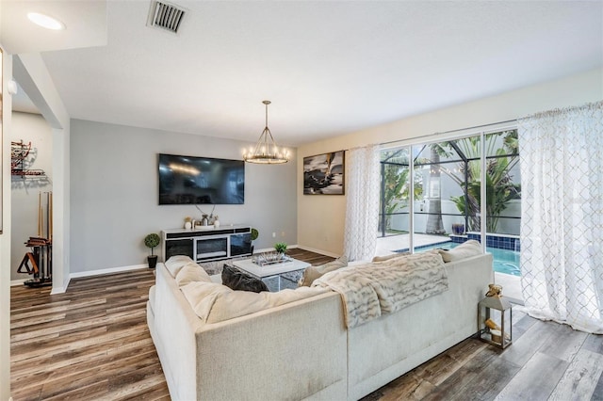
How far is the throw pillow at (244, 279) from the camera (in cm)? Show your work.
Edge pixels: (222, 269), (268, 291)
True size ≈ 38.0 cm
Apparent size = √((268 - 222)² + (291 - 269)²) = 51 px
Focal length ≈ 260 px
Distance = focal length · true size / apparent size = 260 · 38.0 / 51 = 193.7 cm
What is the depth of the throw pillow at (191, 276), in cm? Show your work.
Edge pixels: (175, 280), (209, 275)
True size ≈ 24.2 cm
Apparent size = √((209 - 175)² + (280 - 275)²) = 34 px
Distance = focal length · true size / apparent size = 260 · 24.2 / 34 = 185.1 cm
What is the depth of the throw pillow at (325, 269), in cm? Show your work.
Edge pixels: (298, 283), (345, 256)
True size ≈ 42.9 cm
Apparent size = √((345 - 298)² + (283 - 256)²) = 54 px
Distance = focal length · true size / apparent size = 260 · 42.9 / 54 = 206.6 cm
